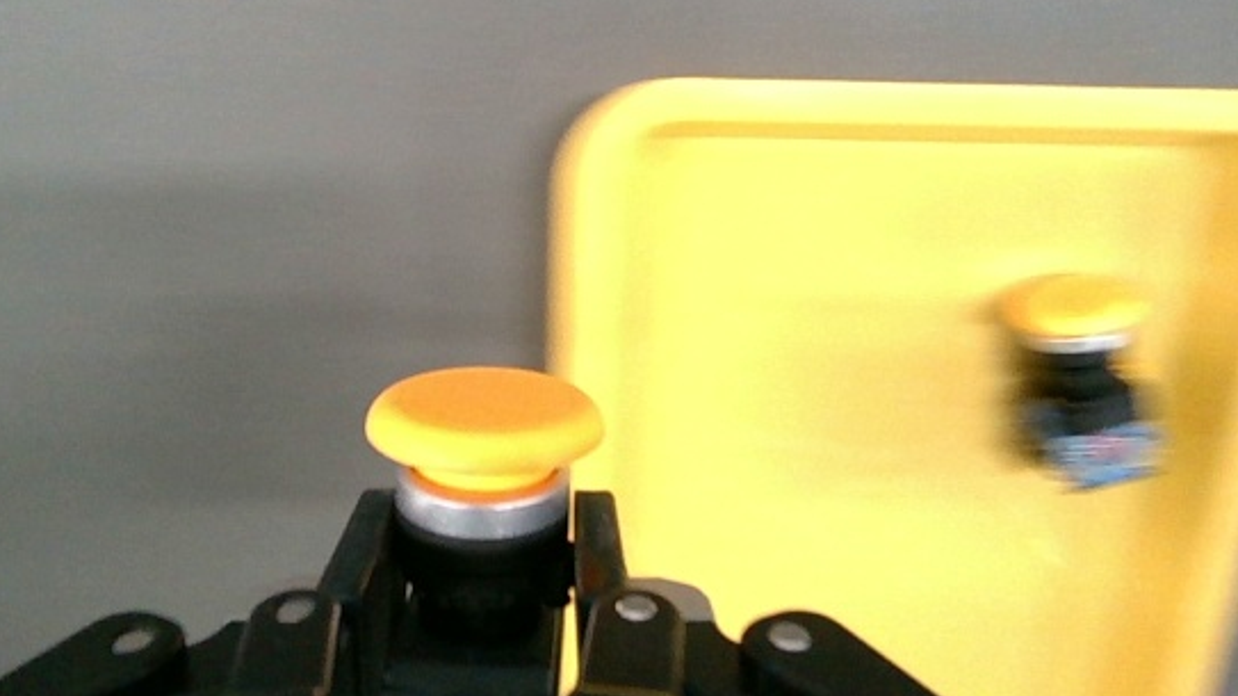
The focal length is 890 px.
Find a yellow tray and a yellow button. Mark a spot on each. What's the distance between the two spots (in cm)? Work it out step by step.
Yellow tray: pixel (785, 261), depth ≈ 33.8 cm
Yellow button: pixel (486, 432), depth ≈ 13.9 cm
Gap in the image plane ≈ 10.8 cm
Depth gap = 33.8 − 13.9 = 19.9 cm
Total distance = √(gap in the image plane² + depth gap²) = √(10.8² + 19.9²) = 22.6 cm
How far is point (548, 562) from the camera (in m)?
0.142
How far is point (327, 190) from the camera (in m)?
0.337
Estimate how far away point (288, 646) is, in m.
0.110
